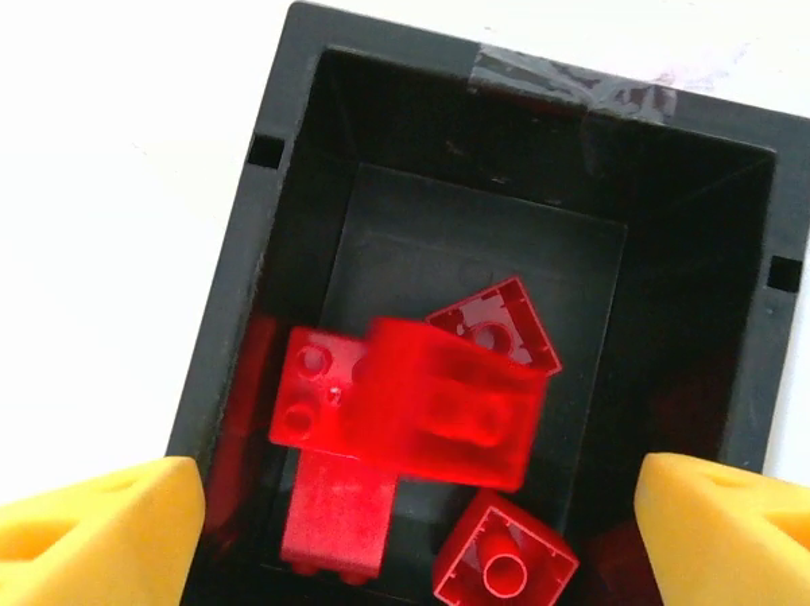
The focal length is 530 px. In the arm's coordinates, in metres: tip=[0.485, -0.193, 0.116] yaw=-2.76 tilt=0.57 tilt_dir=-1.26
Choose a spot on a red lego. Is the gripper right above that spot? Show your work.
Red lego: at (500, 555)
Going straight down, the gripper lands at: (411, 447)
Error right in the image ~ 0.026 m
Error up in the image ~ -0.036 m
Image right, in the arm's axes = (cos(yaw), sin(yaw)) = (cos(-2.76), sin(-2.76)) = (-0.928, -0.372)
Image up, in the arm's axes = (-sin(yaw), cos(yaw)) = (0.372, -0.928)
Move = error right * image right + error up * image up = 0.026 * (-0.928, -0.372) + (-0.036) * (0.372, -0.928) = (-0.038, 0.024) m
Goal = tip + move = (0.485, -0.193) + (-0.038, 0.024) = (0.447, -0.169) m
Length of the move = sqrt((-0.038)**2 + 0.024**2) = 0.045 m
Lined up (within 0.02 m)? 0.045 >= 0.02, so no
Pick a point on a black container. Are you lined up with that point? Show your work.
Black container: at (426, 167)
Going straight down, the gripper lands at: (411, 447)
Error right in the image ~ 0.007 m
Error up in the image ~ 0.084 m
Image right, in the arm's axes = (cos(yaw), sin(yaw)) = (cos(-2.76), sin(-2.76)) = (-0.928, -0.372)
Image up, in the arm's axes = (-sin(yaw), cos(yaw)) = (0.372, -0.928)
Move = error right * image right + error up * image up = 0.007 * (-0.928, -0.372) + 0.084 * (0.372, -0.928) = (0.025, -0.081) m
Goal = tip + move = (0.485, -0.193) + (0.025, -0.081) = (0.510, -0.274) m
Length of the move = sqrt(0.025**2 + (-0.081)**2) = 0.085 m
Lined up (within 0.02 m)? 0.085 >= 0.02, so no
